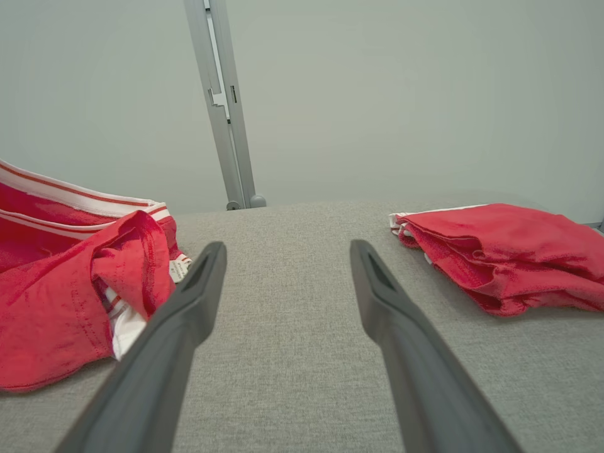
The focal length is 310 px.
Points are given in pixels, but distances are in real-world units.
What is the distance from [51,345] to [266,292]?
164 millimetres

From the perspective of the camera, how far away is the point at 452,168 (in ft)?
2.564

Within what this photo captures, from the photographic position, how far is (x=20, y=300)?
0.218m

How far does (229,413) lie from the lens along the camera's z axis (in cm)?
18.9

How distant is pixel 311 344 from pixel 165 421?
180 millimetres

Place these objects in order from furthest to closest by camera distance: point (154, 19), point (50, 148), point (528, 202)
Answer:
point (50, 148)
point (154, 19)
point (528, 202)

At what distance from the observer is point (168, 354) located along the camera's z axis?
6.6 centimetres

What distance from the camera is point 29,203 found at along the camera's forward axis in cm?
25.0

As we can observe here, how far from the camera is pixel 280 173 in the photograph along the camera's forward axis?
30.03 inches

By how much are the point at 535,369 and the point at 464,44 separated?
664 millimetres

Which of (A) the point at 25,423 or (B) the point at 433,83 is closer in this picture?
(A) the point at 25,423

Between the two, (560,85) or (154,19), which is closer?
(154,19)

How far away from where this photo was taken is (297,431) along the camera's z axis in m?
0.181

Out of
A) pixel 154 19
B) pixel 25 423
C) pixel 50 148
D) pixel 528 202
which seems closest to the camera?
pixel 25 423

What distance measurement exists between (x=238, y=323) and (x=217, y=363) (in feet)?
0.121

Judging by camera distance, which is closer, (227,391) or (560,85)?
(227,391)

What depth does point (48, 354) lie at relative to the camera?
197 millimetres

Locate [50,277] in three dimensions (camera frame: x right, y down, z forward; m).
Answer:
(-0.194, 0.040, 0.220)

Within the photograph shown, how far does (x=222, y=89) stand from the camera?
2.160 feet

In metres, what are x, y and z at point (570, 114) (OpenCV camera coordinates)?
(0.611, -0.256, 0.729)

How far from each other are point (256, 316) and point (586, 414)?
0.714ft

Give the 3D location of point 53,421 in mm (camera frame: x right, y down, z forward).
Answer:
(-163, 129, 185)

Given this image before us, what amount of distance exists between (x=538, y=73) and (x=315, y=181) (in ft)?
1.739
